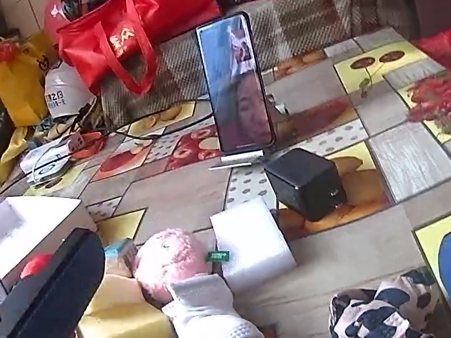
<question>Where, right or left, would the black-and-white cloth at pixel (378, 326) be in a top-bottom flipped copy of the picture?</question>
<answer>right</answer>
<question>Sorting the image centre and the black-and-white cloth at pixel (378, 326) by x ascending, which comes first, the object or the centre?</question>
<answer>the centre</answer>
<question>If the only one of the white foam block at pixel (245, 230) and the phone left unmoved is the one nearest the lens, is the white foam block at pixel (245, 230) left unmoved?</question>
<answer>yes</answer>
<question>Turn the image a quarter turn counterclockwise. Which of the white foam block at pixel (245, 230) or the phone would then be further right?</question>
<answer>the white foam block</answer>
